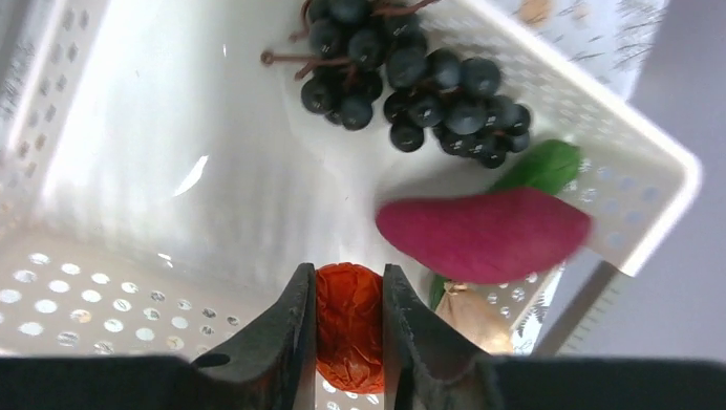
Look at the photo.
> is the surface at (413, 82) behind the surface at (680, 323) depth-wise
No.
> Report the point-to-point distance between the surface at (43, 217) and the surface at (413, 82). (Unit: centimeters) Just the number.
20.7
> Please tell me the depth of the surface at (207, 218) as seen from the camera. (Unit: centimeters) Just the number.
25.9
